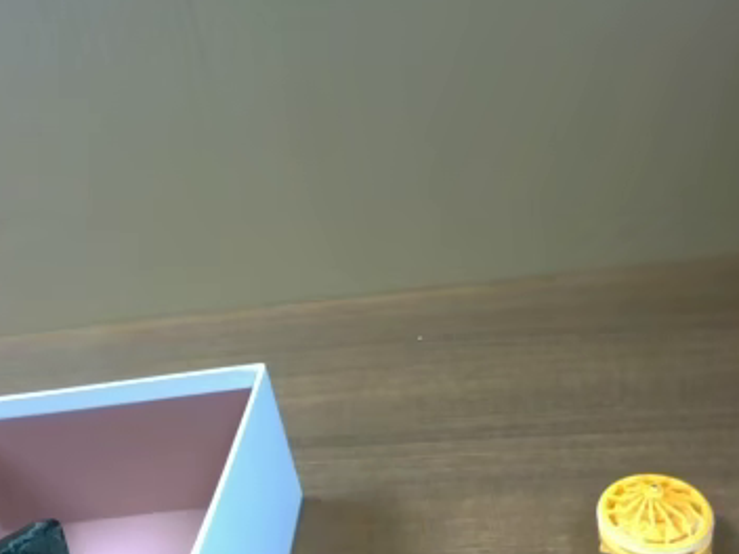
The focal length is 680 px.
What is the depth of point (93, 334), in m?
0.66
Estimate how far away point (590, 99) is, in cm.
56.0
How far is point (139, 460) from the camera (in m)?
0.38
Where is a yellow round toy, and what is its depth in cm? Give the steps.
Position in the image: (658, 521)
Edge pixels: (599, 531), (712, 531)
Size in the image = 712 − 599 = 113 px
True size ≈ 4.9 cm
Distance = focal length × true size / size in the image = 680 × 4.9 / 113 = 29.5 cm
